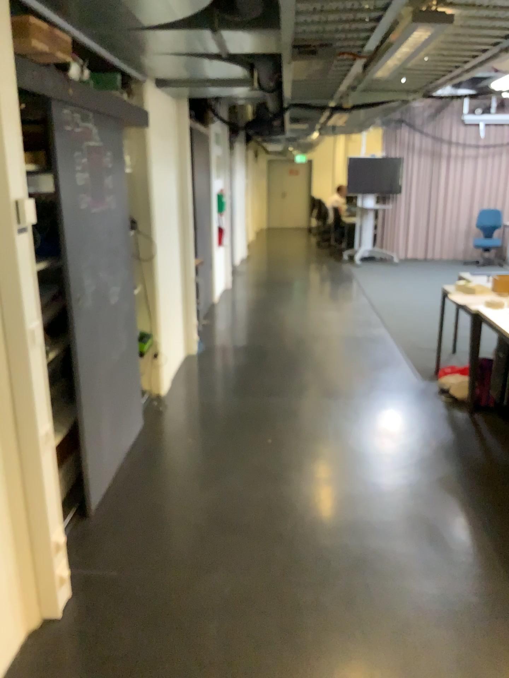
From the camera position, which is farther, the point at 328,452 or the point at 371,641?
the point at 328,452

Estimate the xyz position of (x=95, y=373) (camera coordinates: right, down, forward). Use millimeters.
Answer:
(-792, 210, 2855)

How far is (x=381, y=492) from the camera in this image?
296 cm

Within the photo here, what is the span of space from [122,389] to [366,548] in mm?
1582

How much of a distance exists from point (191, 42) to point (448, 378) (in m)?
2.76

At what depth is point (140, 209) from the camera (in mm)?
3902

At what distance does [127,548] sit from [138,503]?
36 centimetres

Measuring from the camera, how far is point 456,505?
283 centimetres

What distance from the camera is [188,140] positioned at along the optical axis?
4746 millimetres

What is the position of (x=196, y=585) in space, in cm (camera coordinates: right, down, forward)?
(-23, 103, 230)

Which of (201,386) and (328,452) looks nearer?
(328,452)

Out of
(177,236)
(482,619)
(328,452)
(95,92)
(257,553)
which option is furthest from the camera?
(177,236)

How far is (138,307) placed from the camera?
4016 mm

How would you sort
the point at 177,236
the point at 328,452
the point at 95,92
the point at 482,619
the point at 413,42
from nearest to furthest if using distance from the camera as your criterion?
the point at 482,619 < the point at 413,42 < the point at 95,92 < the point at 328,452 < the point at 177,236

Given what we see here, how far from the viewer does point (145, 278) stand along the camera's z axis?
4.06m

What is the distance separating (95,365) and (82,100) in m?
1.24

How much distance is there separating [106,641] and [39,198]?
5.75ft

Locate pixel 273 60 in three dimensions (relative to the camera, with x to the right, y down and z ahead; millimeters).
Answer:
(103, -1416, 2975)

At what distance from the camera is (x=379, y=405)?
13.4 feet

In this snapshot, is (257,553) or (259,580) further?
(257,553)

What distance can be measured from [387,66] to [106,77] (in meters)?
1.55

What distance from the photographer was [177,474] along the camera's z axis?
10.3 ft

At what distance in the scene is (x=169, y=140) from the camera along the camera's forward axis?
163 inches
